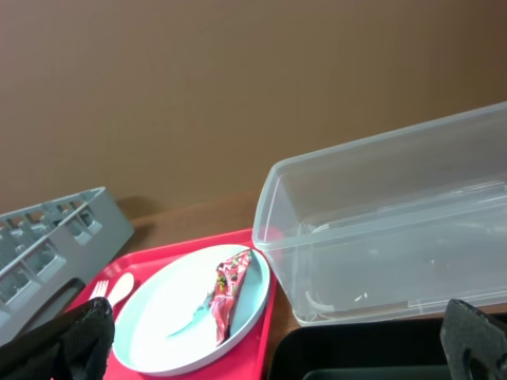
Does aligning the hand with the white utensil at (123, 288) involve moving right?

no

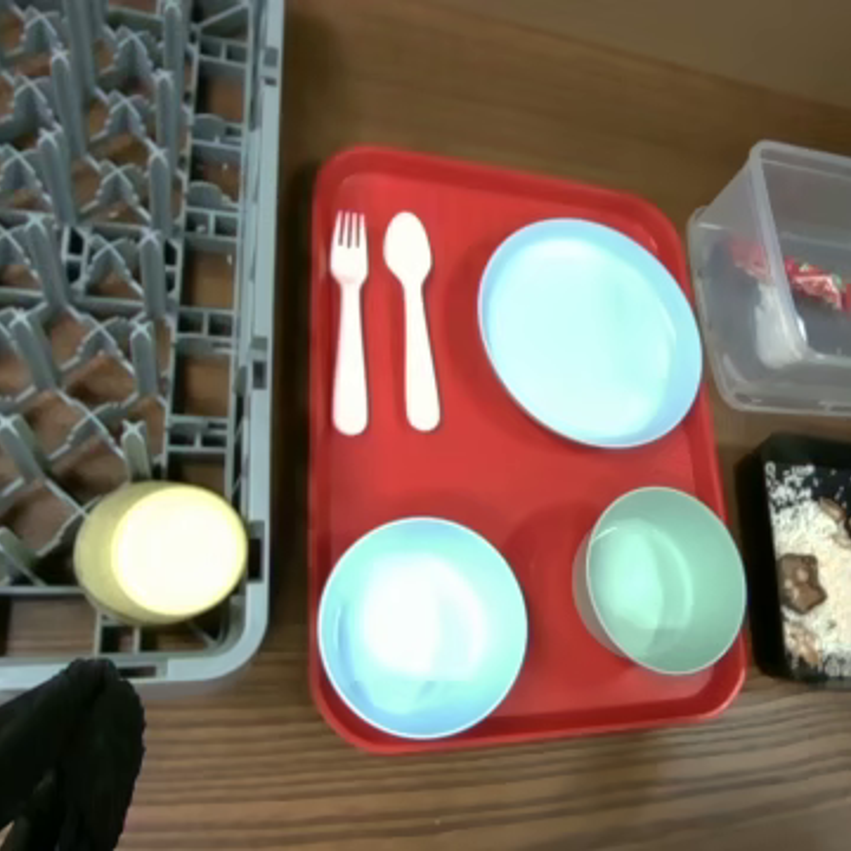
Does aligning the hand with the yellow cup at (161, 542) involve moving right?

no

